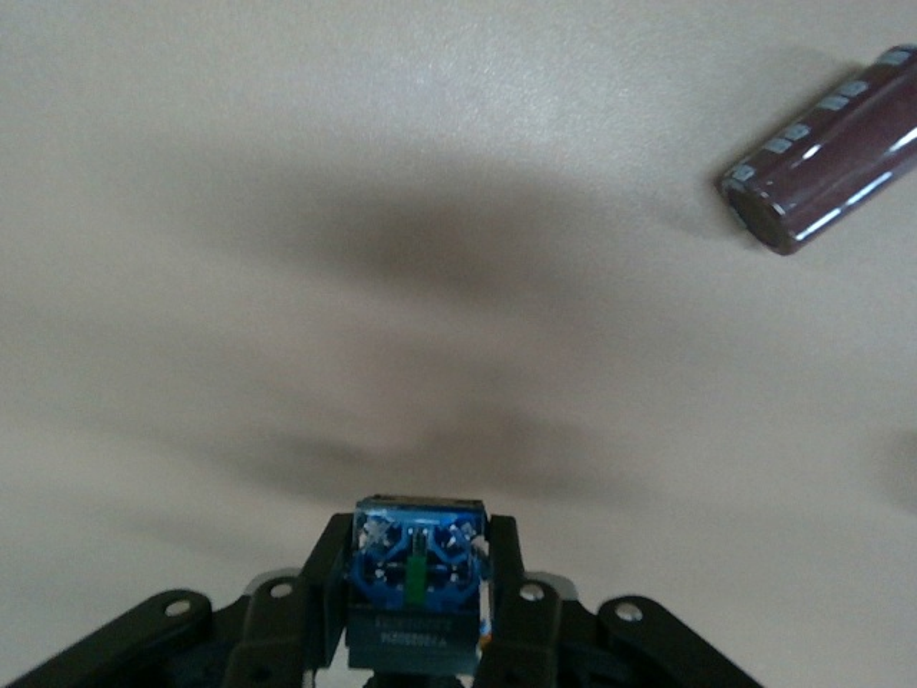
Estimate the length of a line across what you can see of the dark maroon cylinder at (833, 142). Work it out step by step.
Physical size ≈ 3.0 cm
Edges: (808, 106), (871, 196)
Size in pixels = √((871 − 808)² + (196 − 106)²) = 110 px
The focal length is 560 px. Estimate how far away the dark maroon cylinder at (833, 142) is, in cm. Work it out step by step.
Depth = focal length × physical size / size in pixels = 560 × 3.0 / 110 = 15.3 cm
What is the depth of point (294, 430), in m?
0.204
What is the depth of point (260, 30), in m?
0.163
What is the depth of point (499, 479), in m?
0.206
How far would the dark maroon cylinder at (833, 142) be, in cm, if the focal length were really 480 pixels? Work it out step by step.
Depth = focal length × physical size / size in pixels = 480 × 3.0 / 110 = 13.1 cm
